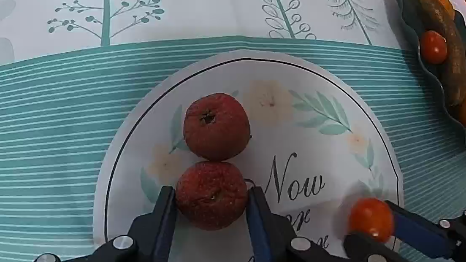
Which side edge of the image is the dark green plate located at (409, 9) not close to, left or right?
left
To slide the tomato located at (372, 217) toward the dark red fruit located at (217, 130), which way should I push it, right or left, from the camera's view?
left
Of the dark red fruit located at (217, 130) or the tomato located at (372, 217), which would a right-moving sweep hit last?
the tomato
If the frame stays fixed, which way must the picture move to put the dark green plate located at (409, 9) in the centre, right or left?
left
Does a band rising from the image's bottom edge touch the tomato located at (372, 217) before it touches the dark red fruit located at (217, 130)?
yes
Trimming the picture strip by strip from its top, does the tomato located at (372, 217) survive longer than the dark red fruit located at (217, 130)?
yes
